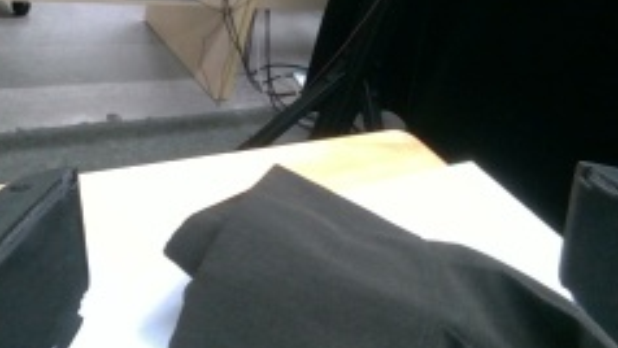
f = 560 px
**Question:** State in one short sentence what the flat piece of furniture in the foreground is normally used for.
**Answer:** A table is used for putting things on or working at.

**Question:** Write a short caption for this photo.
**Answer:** Dark cloth draped on a pale table

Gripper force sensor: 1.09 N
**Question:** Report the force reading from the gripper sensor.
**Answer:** 1.09 N

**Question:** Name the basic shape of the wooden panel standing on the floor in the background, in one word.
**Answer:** Triangle

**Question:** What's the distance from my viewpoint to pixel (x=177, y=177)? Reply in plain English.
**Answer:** About 50.6cm.

